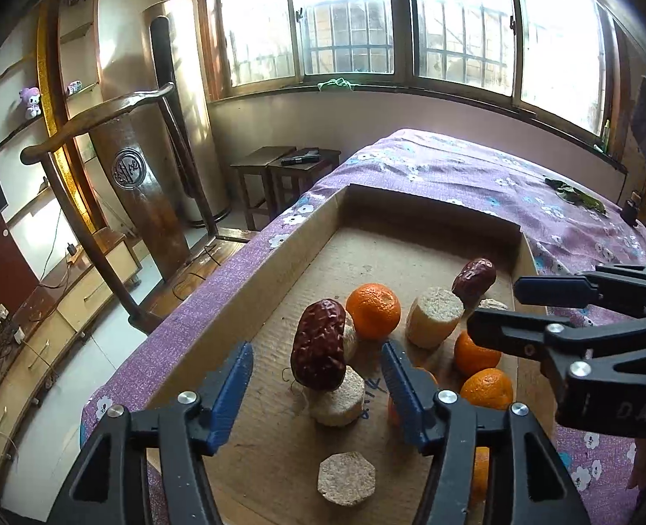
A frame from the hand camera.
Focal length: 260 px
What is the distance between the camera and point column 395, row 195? 26.9 centimeters
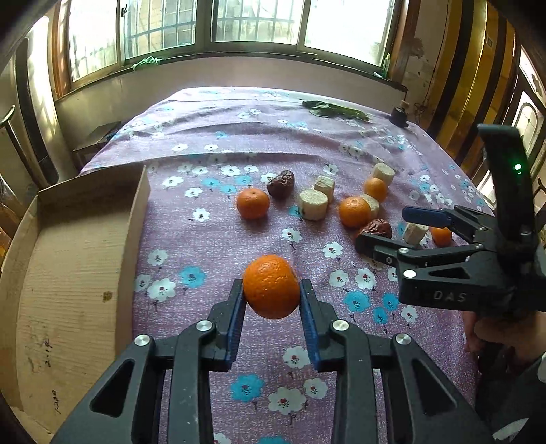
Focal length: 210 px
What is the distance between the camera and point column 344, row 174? 28.8 centimeters
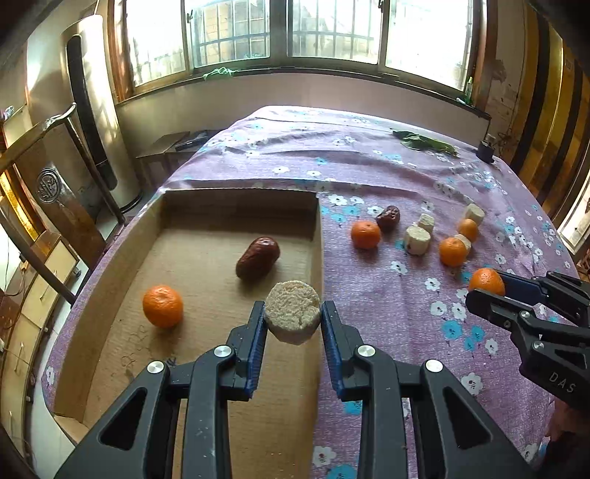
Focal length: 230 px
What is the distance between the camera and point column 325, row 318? 10.2 centimeters
